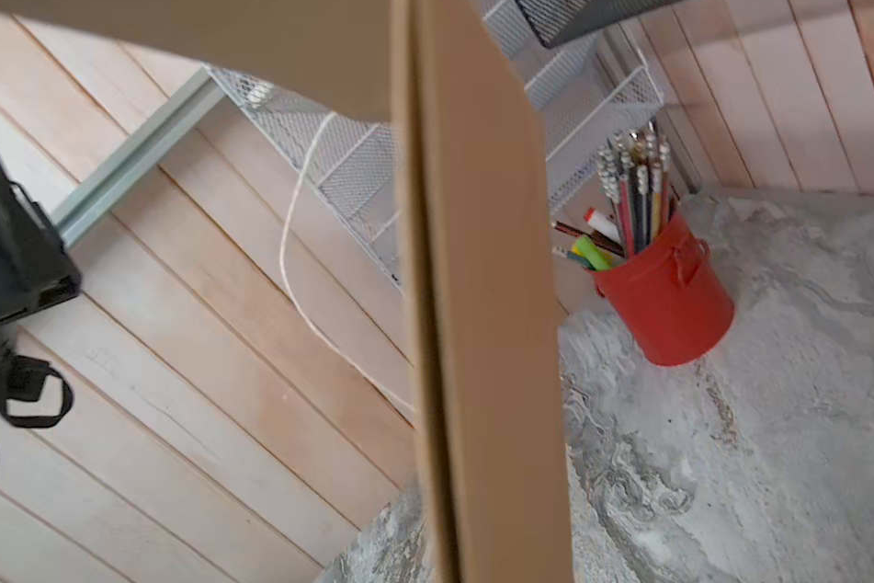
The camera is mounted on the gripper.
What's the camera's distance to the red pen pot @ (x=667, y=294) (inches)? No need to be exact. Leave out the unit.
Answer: 21
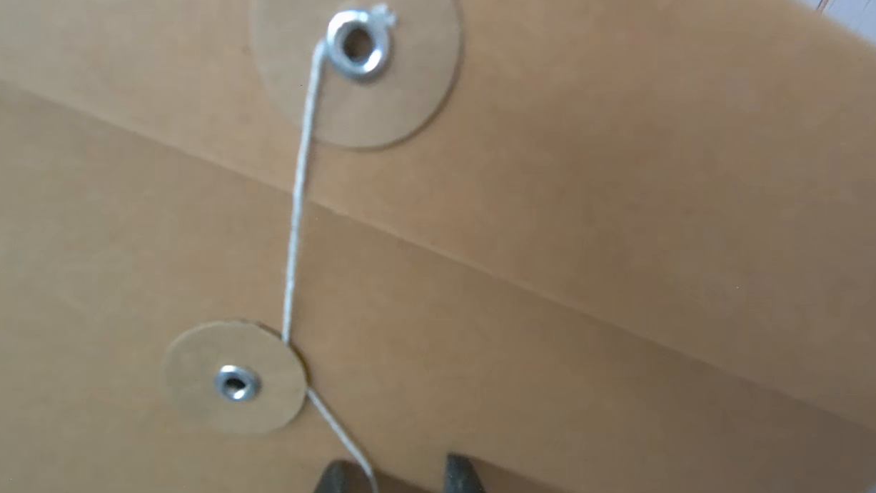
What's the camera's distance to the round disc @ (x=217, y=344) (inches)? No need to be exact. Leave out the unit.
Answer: 3
